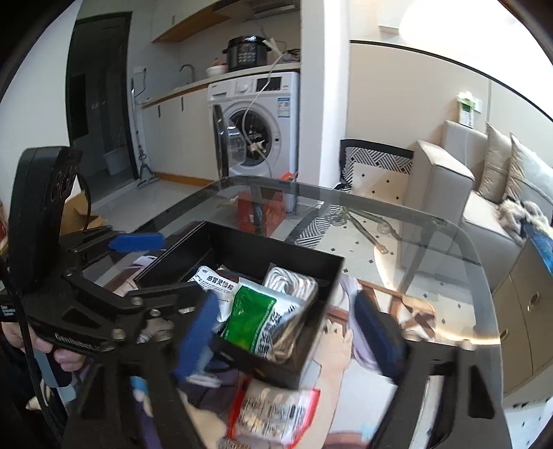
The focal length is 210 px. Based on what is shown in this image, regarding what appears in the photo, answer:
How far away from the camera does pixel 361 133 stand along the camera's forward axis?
1.333m

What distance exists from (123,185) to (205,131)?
123.9 cm

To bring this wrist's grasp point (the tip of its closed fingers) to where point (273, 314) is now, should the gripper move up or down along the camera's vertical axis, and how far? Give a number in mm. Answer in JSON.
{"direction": "down", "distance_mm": 28}

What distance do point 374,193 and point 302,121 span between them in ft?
2.752

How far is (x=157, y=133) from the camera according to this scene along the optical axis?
1.598 metres

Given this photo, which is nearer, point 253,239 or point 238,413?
point 238,413

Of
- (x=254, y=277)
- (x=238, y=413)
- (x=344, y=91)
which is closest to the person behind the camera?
(x=238, y=413)

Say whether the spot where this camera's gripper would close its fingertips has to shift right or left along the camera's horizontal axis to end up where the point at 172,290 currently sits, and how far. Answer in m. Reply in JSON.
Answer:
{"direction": "left", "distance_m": 0.071}

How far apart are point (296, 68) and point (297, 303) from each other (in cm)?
113.2

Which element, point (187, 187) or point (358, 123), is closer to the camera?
point (358, 123)

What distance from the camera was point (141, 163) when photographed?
1.772 metres

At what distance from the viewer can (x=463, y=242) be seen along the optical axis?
347 millimetres

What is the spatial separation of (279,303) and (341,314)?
8.7 centimetres

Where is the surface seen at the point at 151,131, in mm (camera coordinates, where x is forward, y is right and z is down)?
(1617, -1368, -1097)

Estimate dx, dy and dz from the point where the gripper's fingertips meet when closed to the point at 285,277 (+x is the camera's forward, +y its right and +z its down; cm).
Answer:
(8.5, -0.3, 0.2)

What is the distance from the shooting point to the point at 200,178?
167.1 centimetres

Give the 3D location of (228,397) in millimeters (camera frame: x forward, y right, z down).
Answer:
(149, -54, 145)

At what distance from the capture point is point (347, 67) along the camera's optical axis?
105.0cm

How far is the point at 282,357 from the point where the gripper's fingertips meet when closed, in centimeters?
8.4

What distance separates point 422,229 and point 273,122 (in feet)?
3.041

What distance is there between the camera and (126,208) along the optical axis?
1.448m

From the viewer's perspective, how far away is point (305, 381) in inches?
6.52

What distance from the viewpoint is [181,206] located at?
0.461m

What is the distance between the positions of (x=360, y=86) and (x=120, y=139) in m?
2.512

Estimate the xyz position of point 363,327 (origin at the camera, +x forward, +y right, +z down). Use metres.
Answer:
(0.090, 0.036, 0.042)

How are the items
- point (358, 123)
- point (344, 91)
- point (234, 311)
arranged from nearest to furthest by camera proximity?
point (234, 311)
point (344, 91)
point (358, 123)

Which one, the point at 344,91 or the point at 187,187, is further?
the point at 187,187
